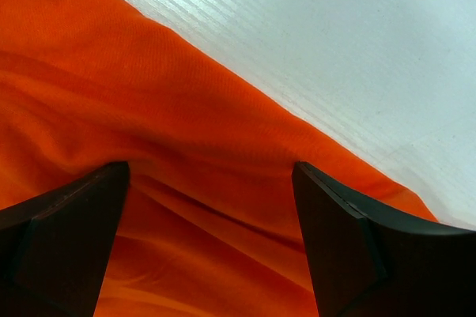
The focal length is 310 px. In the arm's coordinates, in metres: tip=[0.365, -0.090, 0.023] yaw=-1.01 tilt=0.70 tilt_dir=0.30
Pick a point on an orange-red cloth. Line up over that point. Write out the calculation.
Orange-red cloth: pixel (83, 84)
Spot straight below the gripper: (206, 164)
Error right in the image: about -0.055 m
Error up in the image: about 0.040 m
Image right, in the arm's axes = (cos(yaw), sin(yaw)) = (cos(-1.01), sin(-1.01)) = (0.532, -0.847)
Image up, in the arm's axes = (-sin(yaw), cos(yaw)) = (0.847, 0.532)
Move = error right * image right + error up * image up = -0.055 * (0.532, -0.847) + 0.040 * (0.847, 0.532) = (0.005, 0.068) m
Target = tip + move = (0.365, -0.090) + (0.005, 0.068) = (0.370, -0.022) m
Length of the move = sqrt(0.005^2 + 0.068^2) = 0.068 m
Already lined up (within 0.02 m)? 0.068 >= 0.02, so no
